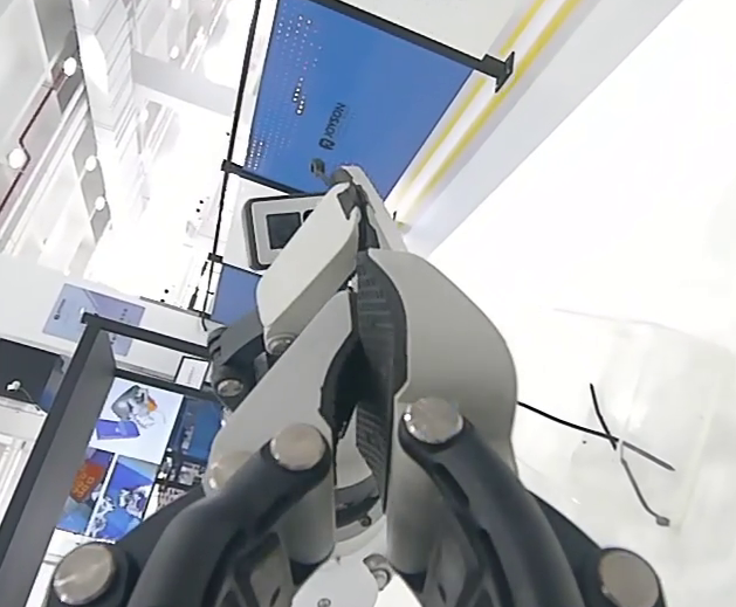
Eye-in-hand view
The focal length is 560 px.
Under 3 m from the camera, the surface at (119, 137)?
no
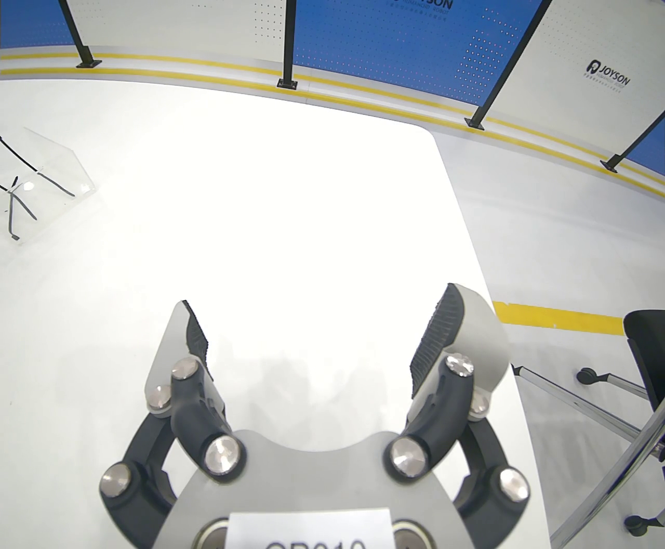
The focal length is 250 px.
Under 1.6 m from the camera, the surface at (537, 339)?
yes
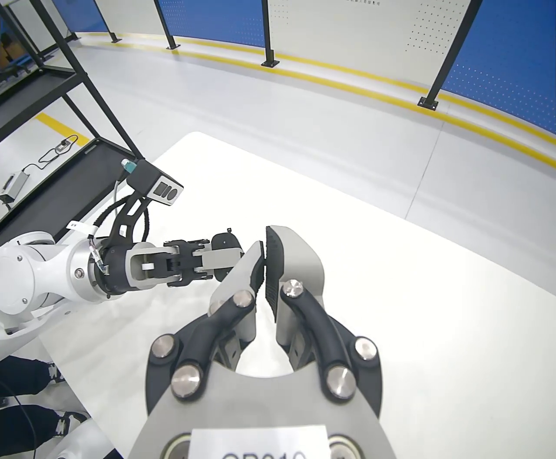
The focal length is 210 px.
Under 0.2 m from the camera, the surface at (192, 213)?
no
